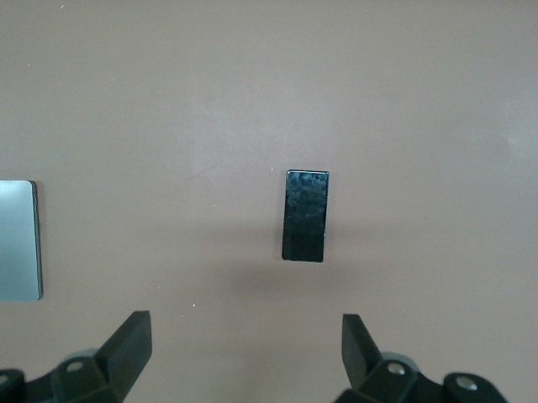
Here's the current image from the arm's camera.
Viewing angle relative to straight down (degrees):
4
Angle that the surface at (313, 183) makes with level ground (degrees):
1
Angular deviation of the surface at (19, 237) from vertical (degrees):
89
